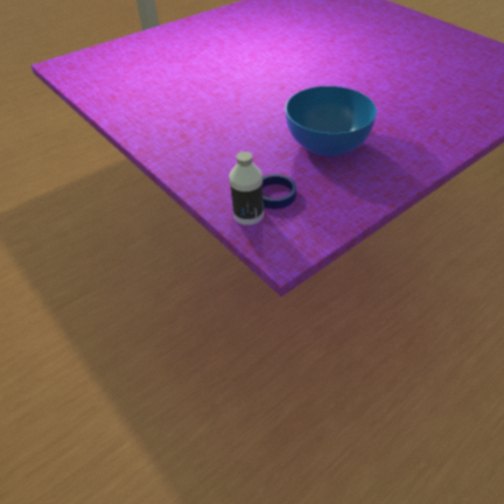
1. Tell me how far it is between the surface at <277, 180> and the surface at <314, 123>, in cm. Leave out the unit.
23.6
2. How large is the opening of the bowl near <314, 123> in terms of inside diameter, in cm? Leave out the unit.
20.6
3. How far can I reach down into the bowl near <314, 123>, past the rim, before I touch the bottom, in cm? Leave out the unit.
10.1
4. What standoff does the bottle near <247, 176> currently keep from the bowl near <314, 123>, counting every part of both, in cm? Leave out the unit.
17.4
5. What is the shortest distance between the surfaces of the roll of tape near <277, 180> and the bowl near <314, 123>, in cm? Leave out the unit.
9.0
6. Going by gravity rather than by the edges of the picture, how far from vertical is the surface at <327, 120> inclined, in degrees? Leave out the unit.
46
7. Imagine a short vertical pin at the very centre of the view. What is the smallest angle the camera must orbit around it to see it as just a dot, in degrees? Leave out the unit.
44
